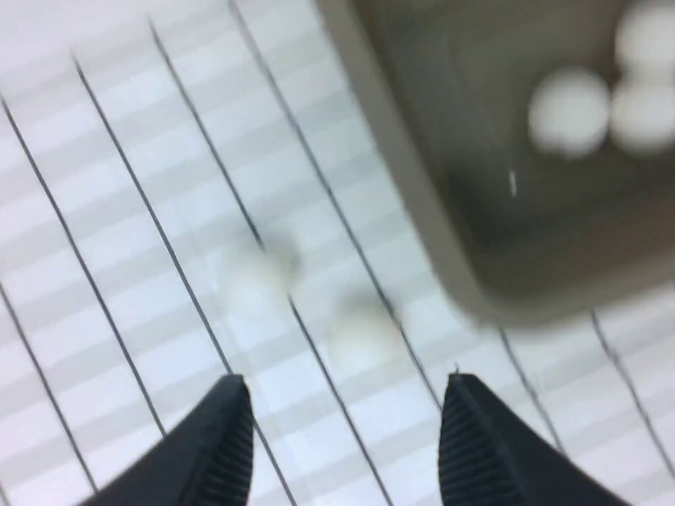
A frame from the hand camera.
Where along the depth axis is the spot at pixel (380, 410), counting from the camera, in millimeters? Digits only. 357
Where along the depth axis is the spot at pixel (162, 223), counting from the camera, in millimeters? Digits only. 382
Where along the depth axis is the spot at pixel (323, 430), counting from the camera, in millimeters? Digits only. 359
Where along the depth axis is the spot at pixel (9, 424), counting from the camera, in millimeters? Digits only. 374
